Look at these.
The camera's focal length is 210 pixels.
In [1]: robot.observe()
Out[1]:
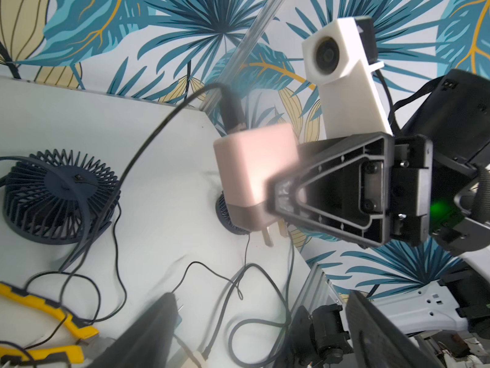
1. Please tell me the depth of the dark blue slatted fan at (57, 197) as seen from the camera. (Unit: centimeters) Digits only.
30.1
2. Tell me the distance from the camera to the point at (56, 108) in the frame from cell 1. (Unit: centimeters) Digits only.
45.4
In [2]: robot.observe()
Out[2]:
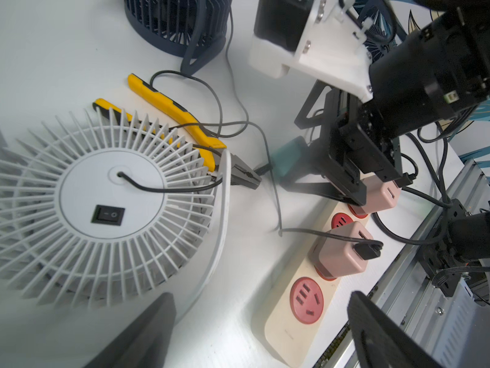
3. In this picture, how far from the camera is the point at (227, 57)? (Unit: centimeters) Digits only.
30.5
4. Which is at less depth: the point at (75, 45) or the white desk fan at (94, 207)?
white desk fan at (94, 207)
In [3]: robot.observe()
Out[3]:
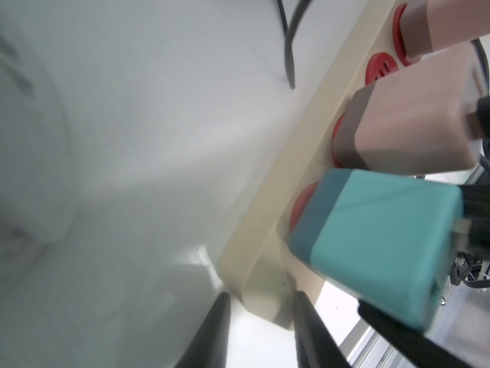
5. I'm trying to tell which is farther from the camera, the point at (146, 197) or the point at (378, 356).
point at (378, 356)
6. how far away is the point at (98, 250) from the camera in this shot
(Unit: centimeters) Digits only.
8.7
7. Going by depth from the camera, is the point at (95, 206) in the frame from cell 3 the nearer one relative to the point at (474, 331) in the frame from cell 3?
yes
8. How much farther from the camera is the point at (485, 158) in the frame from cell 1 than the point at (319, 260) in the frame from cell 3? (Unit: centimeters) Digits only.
7.9
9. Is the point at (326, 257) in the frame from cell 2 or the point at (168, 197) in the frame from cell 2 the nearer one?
point at (168, 197) in the frame from cell 2
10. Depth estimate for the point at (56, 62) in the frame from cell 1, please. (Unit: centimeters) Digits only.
47.5
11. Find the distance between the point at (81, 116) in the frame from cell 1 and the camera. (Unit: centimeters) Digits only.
48.1
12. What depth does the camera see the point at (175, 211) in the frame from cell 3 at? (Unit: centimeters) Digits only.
9.9
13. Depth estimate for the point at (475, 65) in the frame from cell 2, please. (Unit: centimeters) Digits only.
10.6
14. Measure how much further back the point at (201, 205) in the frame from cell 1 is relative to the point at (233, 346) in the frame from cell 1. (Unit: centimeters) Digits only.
15.5
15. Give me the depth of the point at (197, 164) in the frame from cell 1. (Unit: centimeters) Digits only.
63.8
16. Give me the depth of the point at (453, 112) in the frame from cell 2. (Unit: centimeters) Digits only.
12.2
